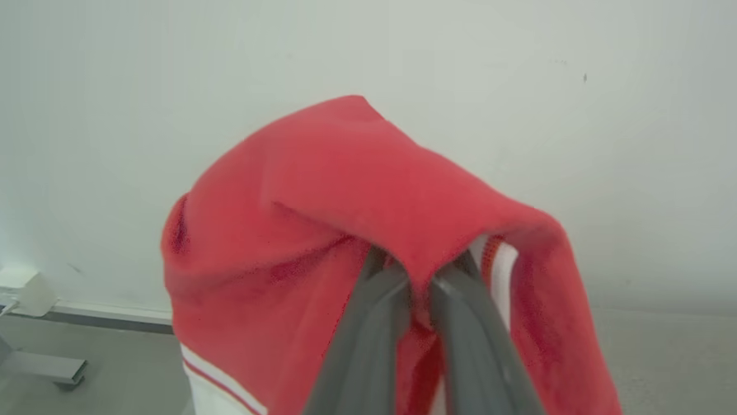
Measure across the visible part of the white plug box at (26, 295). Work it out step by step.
Physical span ≈ 10.4 cm
Opposite edges: (4, 268), (43, 314)
Span in pixels = sqrt((43 - 4)^2 + (314 - 268)^2) = 60 px
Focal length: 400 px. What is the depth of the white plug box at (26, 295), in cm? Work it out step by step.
Distance from the camera = focal length * physical span / span in pixels = 400 * 10.4 / 60 = 69.3 cm
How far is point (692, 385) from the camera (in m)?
0.43
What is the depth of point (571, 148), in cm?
52.1
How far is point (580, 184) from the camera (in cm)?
55.1
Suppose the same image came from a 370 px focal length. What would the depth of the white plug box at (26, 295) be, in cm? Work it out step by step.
Distance from the camera = focal length * physical span / span in pixels = 370 * 10.4 / 60 = 64.1 cm
